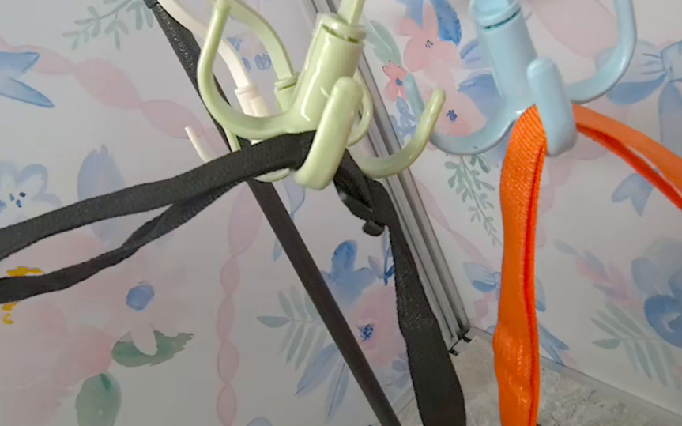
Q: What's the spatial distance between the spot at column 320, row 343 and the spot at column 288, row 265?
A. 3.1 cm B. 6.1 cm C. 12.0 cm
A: C.
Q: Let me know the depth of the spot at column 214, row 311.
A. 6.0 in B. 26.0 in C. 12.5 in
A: B.
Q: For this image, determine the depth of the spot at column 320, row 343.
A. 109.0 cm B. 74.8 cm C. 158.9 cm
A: B.
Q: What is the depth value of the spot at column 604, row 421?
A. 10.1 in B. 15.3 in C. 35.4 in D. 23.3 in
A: D.
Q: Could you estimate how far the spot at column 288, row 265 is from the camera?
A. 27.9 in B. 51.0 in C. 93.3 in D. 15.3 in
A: A.
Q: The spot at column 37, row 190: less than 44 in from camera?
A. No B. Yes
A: B.
